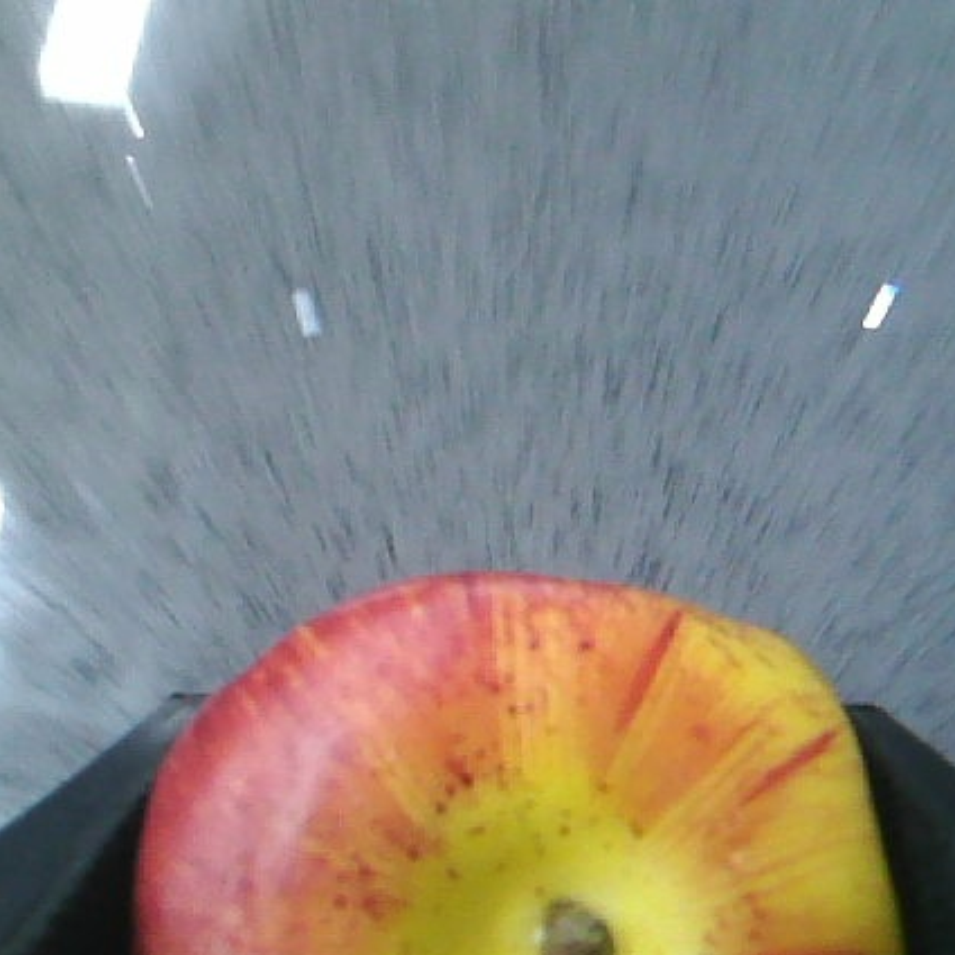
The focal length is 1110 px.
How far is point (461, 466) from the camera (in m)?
0.243
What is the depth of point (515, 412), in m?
0.248
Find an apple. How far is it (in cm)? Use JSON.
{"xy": [506, 821], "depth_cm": 8.4}
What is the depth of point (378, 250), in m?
0.260
